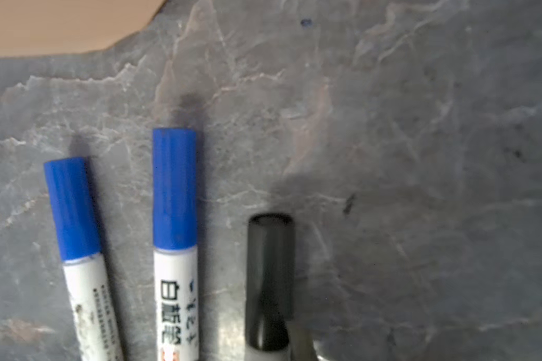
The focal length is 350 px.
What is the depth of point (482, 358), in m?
0.086
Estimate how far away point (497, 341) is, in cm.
8.4
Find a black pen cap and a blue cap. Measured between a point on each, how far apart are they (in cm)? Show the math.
Black pen cap: pixel (271, 227), depth ≈ 9.3 cm
Blue cap: pixel (175, 143), depth ≈ 10.1 cm
Offset across the image ≈ 3.5 cm
Depth offset = 10.1 - 9.3 = 0.8 cm
Straight-line distance = √(offset across the image² + depth offset²) = √(3.5² + 0.8²) = 3.6 cm
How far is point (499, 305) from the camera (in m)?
0.083
